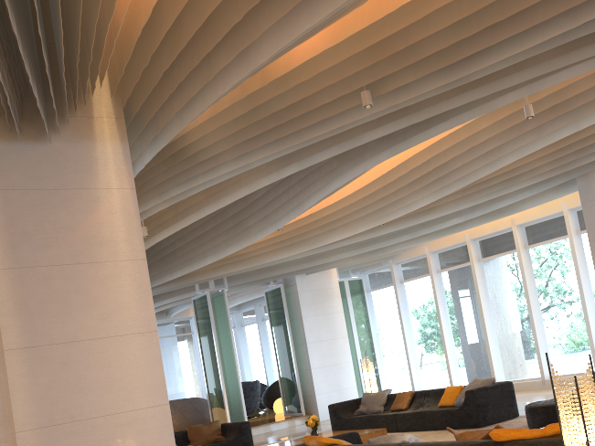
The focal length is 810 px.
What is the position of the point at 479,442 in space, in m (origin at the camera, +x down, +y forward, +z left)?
(1.61, 5.78, -1.33)

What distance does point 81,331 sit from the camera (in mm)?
6617

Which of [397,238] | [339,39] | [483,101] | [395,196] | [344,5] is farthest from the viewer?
[397,238]

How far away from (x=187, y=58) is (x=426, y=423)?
8.06m

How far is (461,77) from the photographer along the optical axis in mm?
6794

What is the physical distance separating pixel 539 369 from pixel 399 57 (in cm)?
1135

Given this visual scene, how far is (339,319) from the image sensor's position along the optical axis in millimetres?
19878

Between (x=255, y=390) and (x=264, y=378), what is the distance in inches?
157

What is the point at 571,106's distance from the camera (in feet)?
29.6

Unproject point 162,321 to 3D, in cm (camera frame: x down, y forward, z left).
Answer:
(309, 2558, 422)

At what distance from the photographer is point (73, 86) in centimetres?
685

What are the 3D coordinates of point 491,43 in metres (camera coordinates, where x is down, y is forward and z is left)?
(-1.41, 6.41, -1.53)

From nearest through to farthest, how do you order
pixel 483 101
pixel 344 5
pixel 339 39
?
pixel 344 5, pixel 339 39, pixel 483 101

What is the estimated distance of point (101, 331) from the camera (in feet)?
22.0

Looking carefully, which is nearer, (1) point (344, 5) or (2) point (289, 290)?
(1) point (344, 5)

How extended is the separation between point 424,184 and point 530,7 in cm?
587

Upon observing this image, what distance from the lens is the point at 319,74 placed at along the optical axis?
7.33m

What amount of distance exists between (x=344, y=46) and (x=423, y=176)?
5.27 metres

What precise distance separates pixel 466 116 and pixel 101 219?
3.72 metres

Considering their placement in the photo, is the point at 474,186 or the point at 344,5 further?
the point at 474,186

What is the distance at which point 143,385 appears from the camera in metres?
6.78

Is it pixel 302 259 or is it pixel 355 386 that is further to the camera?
pixel 355 386

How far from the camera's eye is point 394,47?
6.72 m
